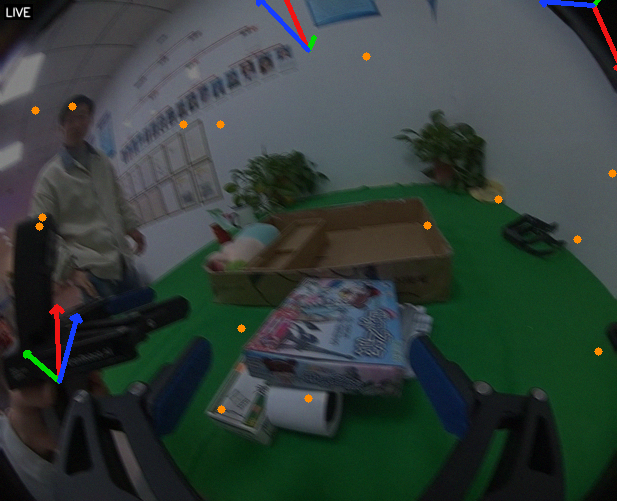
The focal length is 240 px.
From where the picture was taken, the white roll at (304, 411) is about 16.7 cm away.
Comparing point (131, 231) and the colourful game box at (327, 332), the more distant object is point (131, 231).
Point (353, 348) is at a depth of 17.6 cm.
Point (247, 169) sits 151.3 cm from the camera.
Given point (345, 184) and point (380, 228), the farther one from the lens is point (345, 184).
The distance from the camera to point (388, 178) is 125.6 cm.
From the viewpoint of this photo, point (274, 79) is 114.4 cm away.
